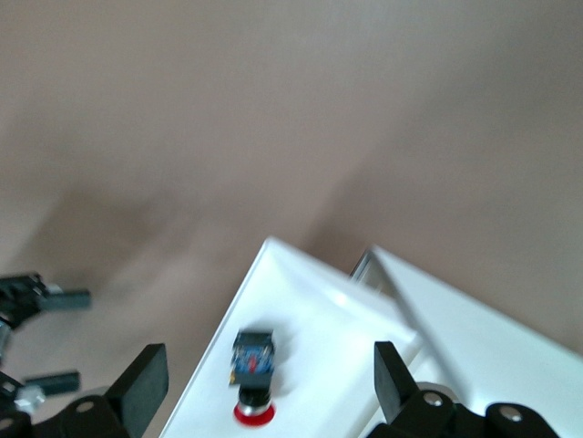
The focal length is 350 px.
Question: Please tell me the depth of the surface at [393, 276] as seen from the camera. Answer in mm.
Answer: 380 millimetres

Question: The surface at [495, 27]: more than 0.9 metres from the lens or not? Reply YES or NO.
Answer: NO

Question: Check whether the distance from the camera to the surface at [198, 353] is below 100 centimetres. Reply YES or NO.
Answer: YES

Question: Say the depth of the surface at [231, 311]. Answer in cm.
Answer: 34.6 centimetres

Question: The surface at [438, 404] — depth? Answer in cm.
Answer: 10.1 centimetres

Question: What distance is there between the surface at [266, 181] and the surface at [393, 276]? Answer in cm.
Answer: 19.0 centimetres

